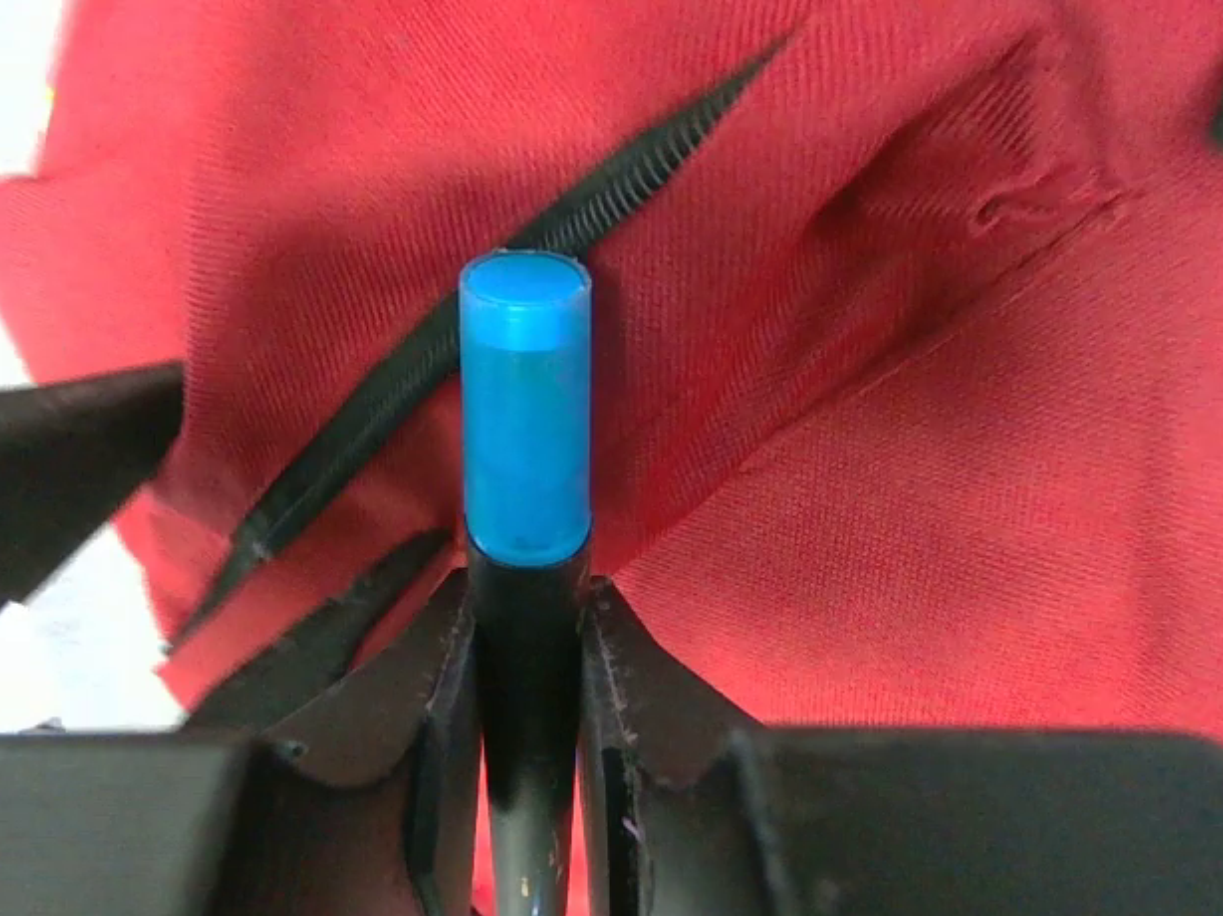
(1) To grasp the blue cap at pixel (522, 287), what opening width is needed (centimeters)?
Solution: I'd estimate 1.4 cm.
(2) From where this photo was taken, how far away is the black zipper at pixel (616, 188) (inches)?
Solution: Close to 3.9 in.
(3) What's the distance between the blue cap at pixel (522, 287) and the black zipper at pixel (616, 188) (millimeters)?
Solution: 18 mm
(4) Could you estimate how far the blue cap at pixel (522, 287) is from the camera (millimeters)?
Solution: Estimated at 91 mm.
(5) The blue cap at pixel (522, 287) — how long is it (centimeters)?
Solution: Estimated 3.6 cm.
